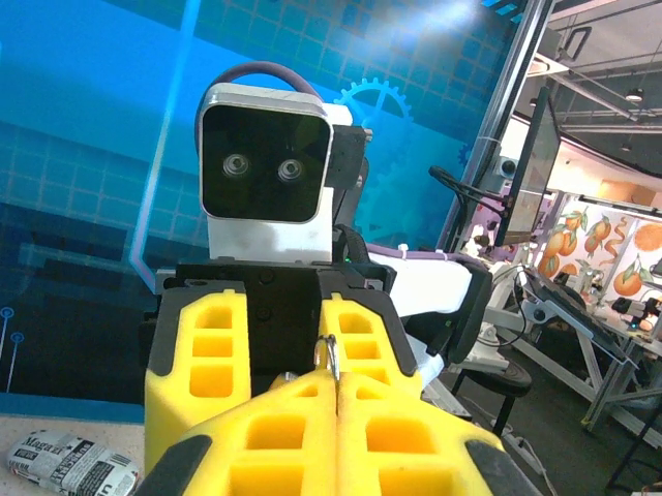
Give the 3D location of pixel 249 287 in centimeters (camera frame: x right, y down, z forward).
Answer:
(-3.1, 1.5, 15.3)

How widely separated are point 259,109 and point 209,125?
0.69 inches

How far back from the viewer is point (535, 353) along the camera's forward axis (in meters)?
3.76

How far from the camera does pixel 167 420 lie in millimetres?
92

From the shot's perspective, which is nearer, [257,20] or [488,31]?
[257,20]

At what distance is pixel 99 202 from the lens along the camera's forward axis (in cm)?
59.0

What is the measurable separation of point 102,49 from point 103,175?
170mm

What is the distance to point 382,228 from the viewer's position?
0.73 metres

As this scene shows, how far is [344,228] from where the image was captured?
0.869 ft

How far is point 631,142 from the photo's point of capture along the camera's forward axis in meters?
4.45

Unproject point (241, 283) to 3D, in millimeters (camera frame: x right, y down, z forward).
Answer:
(-32, 13, 146)

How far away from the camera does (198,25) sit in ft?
1.83

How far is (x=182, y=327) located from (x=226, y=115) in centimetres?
6.9

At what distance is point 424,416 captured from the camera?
0.07 meters

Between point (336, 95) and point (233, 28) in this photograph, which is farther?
point (336, 95)

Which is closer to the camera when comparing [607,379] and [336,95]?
[336,95]

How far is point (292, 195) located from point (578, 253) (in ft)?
13.88
